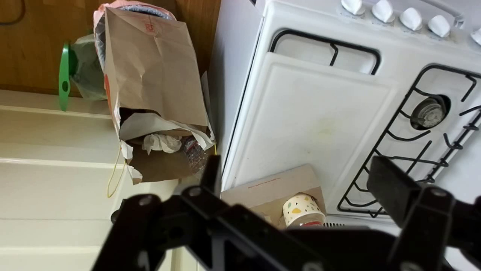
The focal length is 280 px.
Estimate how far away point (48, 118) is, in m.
1.199
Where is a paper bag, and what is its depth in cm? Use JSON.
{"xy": [158, 75], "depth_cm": 67.0}
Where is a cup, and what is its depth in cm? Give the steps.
Pixel: (299, 207)
Opposite edges: (282, 211), (319, 208)
Apparent span = sqrt((319 - 282)^2 + (211 - 208)^2) = 37 px
Physical span: about 7.7 cm
Depth = focal length * physical span / apparent span = 280 * 7.7 / 37 = 58.3 cm
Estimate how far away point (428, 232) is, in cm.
8.5
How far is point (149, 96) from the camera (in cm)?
62.6
